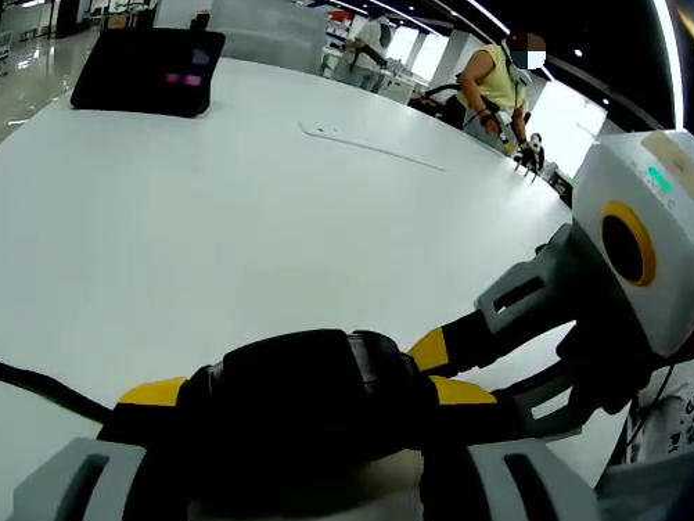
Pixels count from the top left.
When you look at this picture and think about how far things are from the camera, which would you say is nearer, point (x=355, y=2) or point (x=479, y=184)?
Should be point (x=479, y=184).
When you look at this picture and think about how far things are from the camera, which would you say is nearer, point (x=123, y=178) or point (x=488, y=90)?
Should be point (x=123, y=178).
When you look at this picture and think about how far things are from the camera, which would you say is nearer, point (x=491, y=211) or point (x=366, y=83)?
Should be point (x=491, y=211).
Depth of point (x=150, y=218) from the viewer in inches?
It's roughly 8 inches from the lens.
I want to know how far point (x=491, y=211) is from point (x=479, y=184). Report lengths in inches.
I get 6 inches.
